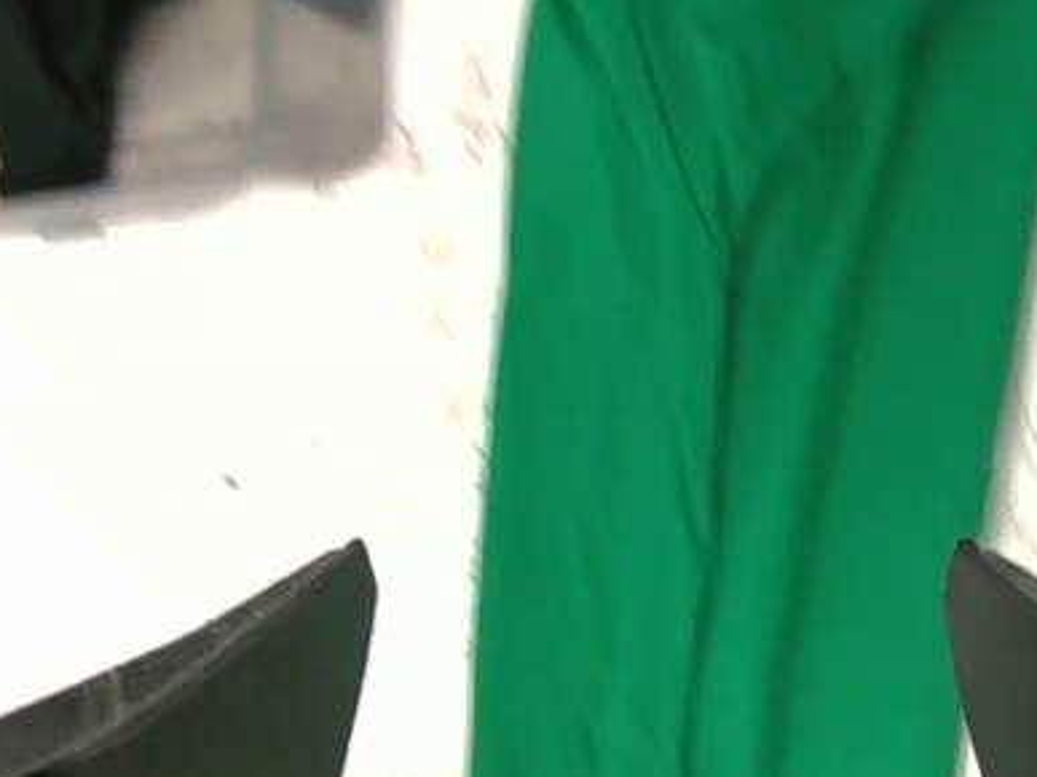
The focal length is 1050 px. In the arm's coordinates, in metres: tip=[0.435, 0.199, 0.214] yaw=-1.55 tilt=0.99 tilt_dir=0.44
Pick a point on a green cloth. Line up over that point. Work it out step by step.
Green cloth: pixel (791, 65)
Where the gripper would land: (1005, 499)
Offset right in the image ≈ -0.062 m
Offset up in the image ≈ 0.139 m
Image right, in the arm's axes = (cos(yaw), sin(yaw)) = (cos(-1.55), sin(-1.55)) = (0.021, -1.000)
Image up, in the arm's axes = (-sin(yaw), cos(yaw)) = (1.000, 0.021)
Move = offset right · image right + offset up · image up = -0.062 · (0.021, -1.000) + 0.139 · (1.000, 0.021) = (0.138, 0.065) m
Goal = tip + move = (0.435, 0.199) + (0.138, 0.065) = (0.573, 0.264) m
Length of the move = √(0.138² + 0.065²) = 0.153 m
Already lined up (within 0.02 m)? 0.153 ≥ 0.02, so no
